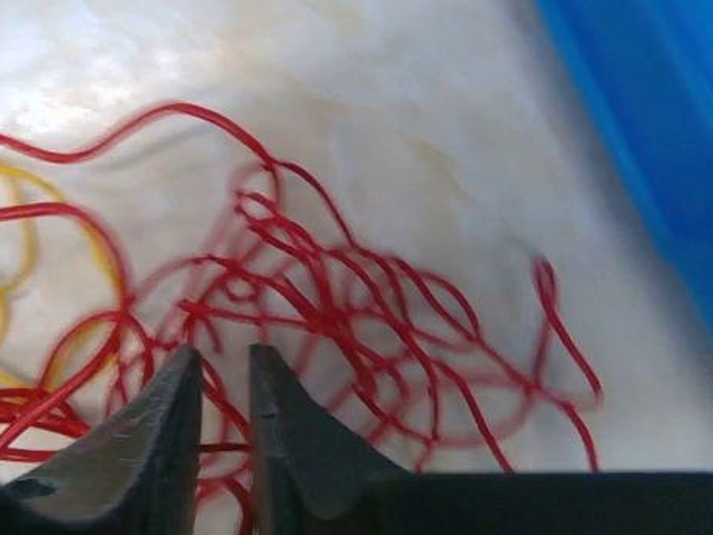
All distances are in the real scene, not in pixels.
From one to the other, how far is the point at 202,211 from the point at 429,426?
8.2 centimetres

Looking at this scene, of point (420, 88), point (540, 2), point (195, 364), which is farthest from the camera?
point (420, 88)

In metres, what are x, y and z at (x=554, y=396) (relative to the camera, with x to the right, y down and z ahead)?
(0.049, 0.033, 0.183)

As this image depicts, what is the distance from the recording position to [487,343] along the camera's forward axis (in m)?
0.183

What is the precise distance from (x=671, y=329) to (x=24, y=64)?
0.189 metres

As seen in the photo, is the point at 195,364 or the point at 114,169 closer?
the point at 195,364

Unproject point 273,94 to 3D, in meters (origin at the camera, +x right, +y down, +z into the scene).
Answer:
(-0.023, -0.048, 0.184)

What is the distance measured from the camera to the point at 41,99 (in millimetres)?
178

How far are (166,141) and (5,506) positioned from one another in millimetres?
159

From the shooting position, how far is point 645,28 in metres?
0.140

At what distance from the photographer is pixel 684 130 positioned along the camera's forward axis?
14.2 cm

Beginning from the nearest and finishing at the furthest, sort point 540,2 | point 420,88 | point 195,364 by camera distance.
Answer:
1. point 195,364
2. point 540,2
3. point 420,88

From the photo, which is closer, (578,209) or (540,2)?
(540,2)

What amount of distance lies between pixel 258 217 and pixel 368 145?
0.036 metres

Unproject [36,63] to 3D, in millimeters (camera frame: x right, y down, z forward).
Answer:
(-91, -58, 179)

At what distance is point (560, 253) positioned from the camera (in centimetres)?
18.6

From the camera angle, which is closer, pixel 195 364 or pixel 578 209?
pixel 195 364

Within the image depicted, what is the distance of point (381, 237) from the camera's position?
183mm

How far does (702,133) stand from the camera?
137mm

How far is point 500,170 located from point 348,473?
12.4 cm

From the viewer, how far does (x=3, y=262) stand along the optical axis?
174 mm

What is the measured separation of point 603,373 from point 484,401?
3.1 centimetres

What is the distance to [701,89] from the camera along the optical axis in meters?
0.134
